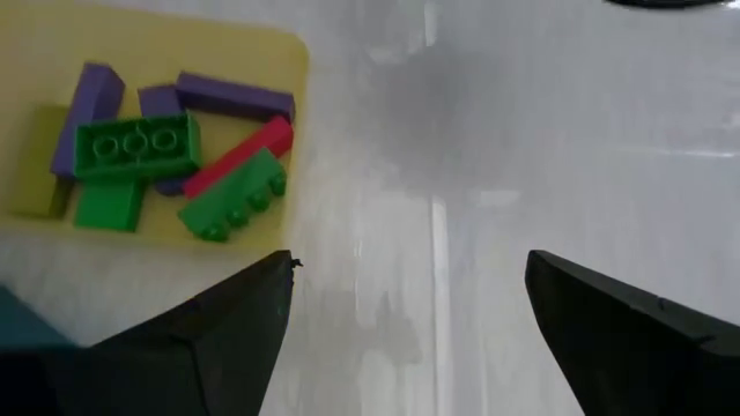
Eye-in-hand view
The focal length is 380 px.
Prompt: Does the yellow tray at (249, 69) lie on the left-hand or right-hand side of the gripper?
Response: Left

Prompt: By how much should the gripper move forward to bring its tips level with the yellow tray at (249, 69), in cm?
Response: 20.8 centimetres

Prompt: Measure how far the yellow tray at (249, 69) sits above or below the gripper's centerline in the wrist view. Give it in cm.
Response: 5.4 centimetres up

